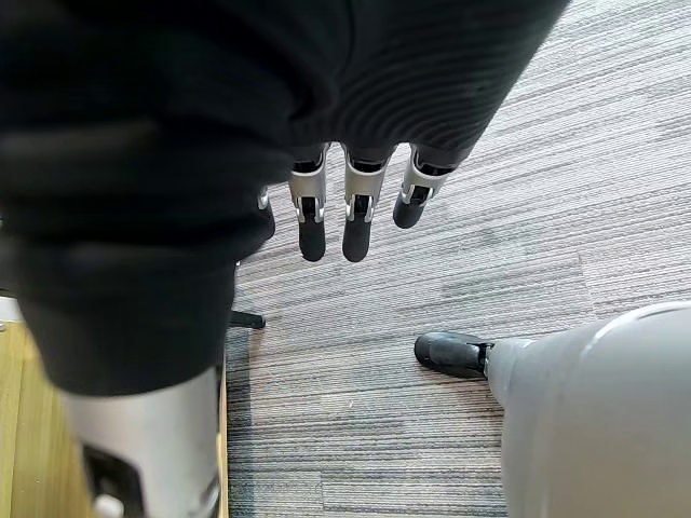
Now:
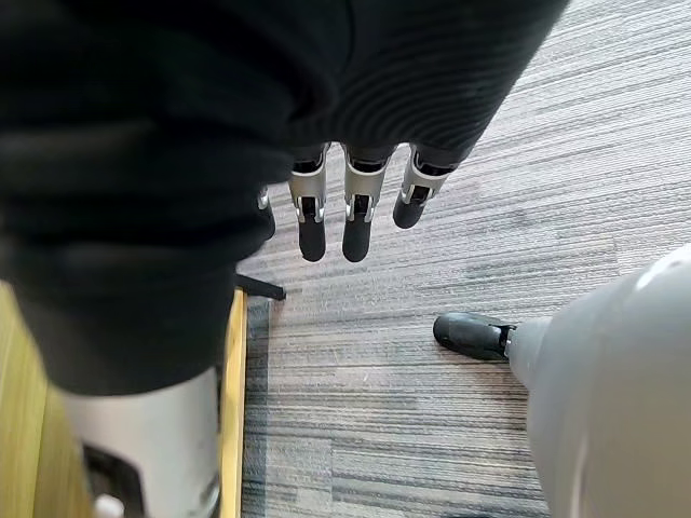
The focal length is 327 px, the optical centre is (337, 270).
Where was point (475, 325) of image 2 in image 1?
[454, 344]
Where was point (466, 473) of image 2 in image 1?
[458, 495]
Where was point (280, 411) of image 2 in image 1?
[265, 445]
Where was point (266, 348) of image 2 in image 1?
[247, 379]
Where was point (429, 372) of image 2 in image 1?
[413, 394]
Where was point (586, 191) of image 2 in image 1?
[549, 208]
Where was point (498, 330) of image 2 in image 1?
[476, 348]
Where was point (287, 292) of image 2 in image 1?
[267, 320]
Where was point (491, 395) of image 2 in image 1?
[476, 413]
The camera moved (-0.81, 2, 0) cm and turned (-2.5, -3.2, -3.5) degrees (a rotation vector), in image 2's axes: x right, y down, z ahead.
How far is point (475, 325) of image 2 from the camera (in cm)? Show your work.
Match in image 1: (454, 344)
Lens distortion: small
Without the rotation = (454, 344) rotated by (2.5, 3.2, 3.5) degrees = (469, 338)
Parallax in y = 338 - 325 = 13 px
Pixels from centre = 338 - 270 = 68 px
Depth = (focal length × move down - pixels from centre × move ahead) / parallax = (327 × 2 - 68 × 0) / 13 = (654 - 0) / 13 = 654 / 13 = 50.3 cm
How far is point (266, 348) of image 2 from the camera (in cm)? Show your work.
Match in image 1: (247, 379)
Lens distortion: small
Without the rotation = (247, 379) rotated by (2.5, 3.2, 3.5) degrees = (262, 357)
Parallax in y = 357 - 348 = 9 px, too small to triangulate
Depth ≈ 66.6 cm
